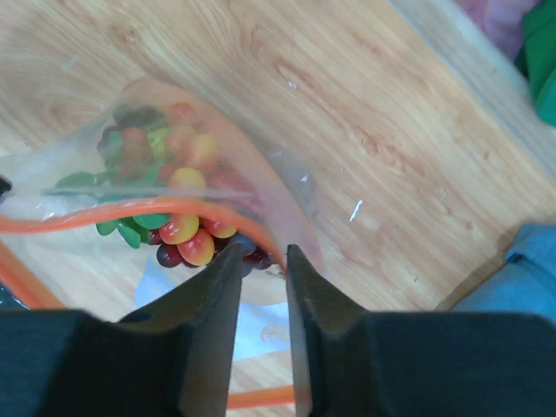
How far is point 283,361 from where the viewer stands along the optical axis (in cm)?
39.6

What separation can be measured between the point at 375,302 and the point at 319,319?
0.354 metres

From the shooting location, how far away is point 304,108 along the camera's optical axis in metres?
0.383

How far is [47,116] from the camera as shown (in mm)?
367

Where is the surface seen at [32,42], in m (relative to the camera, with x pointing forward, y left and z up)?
(0.362, 0.258, 0.175)

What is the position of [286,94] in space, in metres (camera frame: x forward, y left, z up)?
(0.381, -0.010, 0.125)

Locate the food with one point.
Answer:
[189, 244]

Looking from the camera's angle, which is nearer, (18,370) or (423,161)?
(18,370)

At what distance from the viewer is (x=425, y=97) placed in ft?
1.278

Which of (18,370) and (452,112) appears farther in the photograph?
(452,112)

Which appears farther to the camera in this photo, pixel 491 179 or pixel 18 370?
pixel 491 179

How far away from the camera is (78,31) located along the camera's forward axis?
1.194 feet

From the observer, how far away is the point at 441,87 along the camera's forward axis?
390mm

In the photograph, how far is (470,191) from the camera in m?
0.399

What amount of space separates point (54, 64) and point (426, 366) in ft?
1.475

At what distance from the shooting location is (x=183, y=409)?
0.067 metres

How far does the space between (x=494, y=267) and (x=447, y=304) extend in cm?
7.2

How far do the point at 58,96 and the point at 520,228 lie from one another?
0.538 metres
